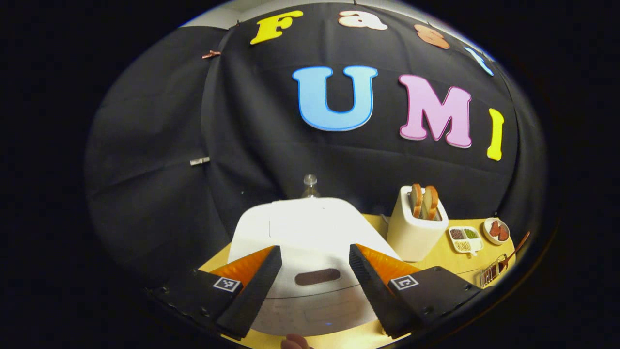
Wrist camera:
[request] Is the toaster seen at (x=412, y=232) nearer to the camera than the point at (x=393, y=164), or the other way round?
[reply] the toaster seen at (x=412, y=232)
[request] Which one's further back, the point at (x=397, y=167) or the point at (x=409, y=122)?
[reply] the point at (x=397, y=167)
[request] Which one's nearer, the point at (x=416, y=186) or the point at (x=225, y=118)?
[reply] the point at (x=416, y=186)
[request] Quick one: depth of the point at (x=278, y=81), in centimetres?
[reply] 53.5 centimetres
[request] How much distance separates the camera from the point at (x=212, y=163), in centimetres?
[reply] 72.0 centimetres
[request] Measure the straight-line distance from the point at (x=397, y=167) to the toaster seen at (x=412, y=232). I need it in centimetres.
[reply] 33.4 centimetres
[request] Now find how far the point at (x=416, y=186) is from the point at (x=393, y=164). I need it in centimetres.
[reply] 23.1 centimetres
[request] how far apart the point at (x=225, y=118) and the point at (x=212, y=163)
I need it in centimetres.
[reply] 27.7 centimetres
